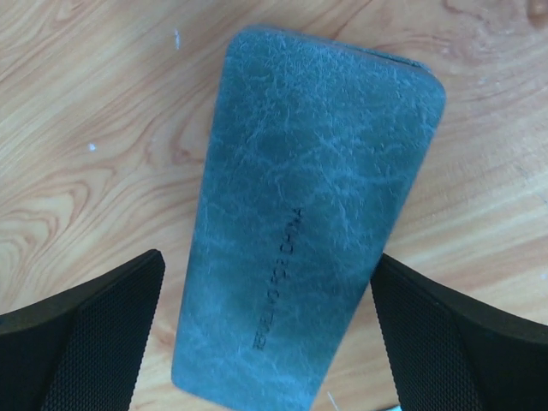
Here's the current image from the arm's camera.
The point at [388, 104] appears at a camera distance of 10.4 centimeters.
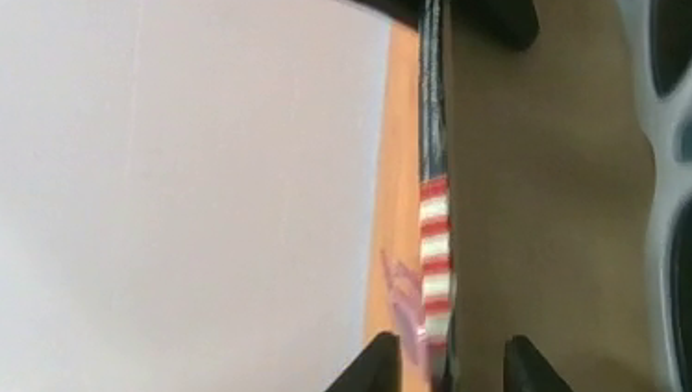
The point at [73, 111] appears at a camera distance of 78.7 centimeters.
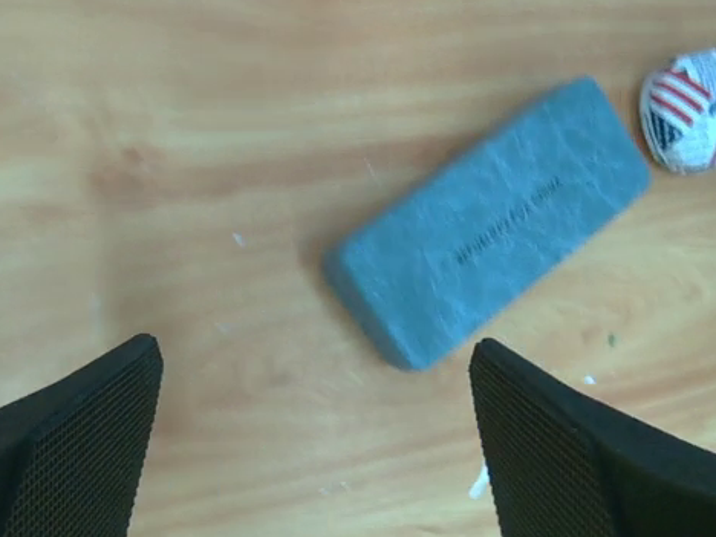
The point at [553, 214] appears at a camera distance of 31.1 centimeters.
